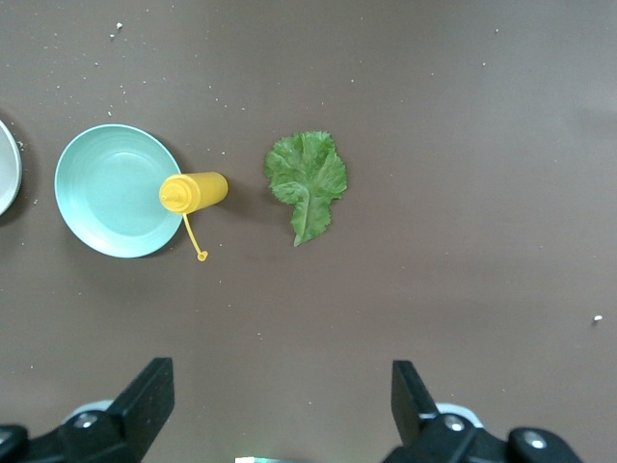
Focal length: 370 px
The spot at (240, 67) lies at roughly 21.0 inches from the camera.
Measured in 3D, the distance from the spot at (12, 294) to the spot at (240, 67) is 21.0 inches.
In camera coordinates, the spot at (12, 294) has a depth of 24.4 inches.
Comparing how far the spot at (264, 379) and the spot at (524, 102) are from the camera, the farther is the spot at (264, 379).
